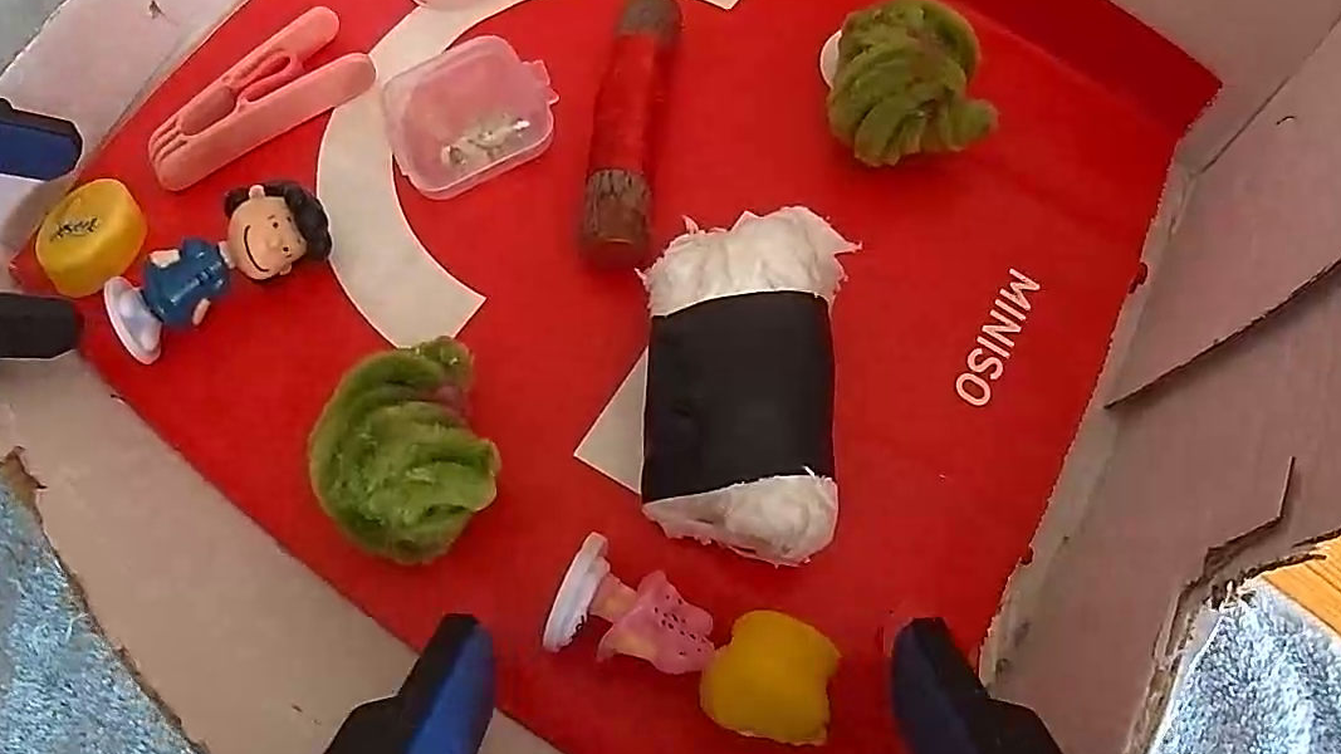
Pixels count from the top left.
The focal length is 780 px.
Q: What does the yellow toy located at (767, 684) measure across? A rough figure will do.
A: 19 mm
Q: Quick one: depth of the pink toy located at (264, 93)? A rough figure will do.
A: 158 mm
